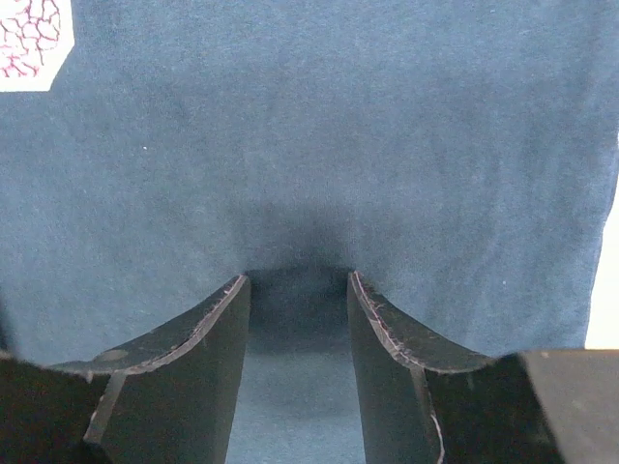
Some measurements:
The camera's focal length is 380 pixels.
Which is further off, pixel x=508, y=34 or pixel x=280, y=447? pixel x=280, y=447
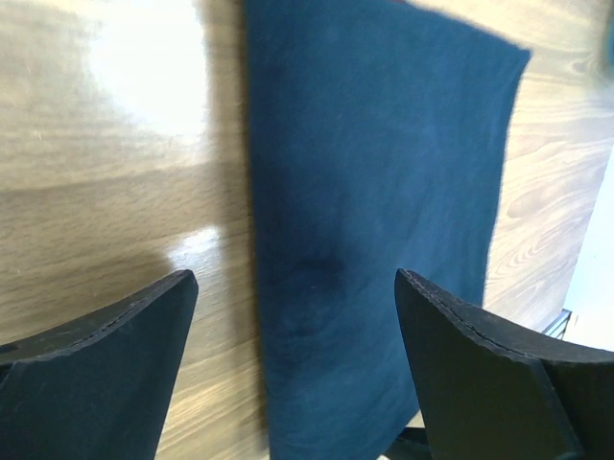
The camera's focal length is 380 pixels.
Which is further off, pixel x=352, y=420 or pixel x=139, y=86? pixel x=352, y=420
